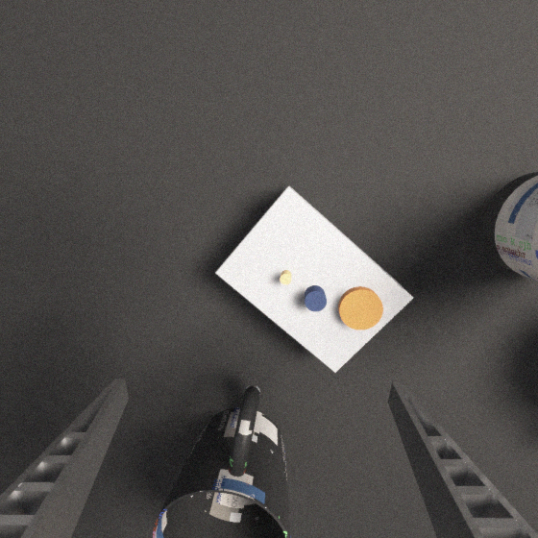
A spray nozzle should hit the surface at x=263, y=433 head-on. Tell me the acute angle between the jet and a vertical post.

84 degrees.

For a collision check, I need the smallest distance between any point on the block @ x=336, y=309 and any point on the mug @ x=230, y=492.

40 millimeters.

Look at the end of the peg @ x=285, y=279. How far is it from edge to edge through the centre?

6 millimeters.

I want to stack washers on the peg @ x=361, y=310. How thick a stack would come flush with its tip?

6 millimeters.

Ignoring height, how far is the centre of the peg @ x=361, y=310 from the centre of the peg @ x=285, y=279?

45 millimeters.

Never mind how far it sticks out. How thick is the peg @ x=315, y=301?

12 millimeters.

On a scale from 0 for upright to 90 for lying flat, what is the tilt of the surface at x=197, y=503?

5 degrees.

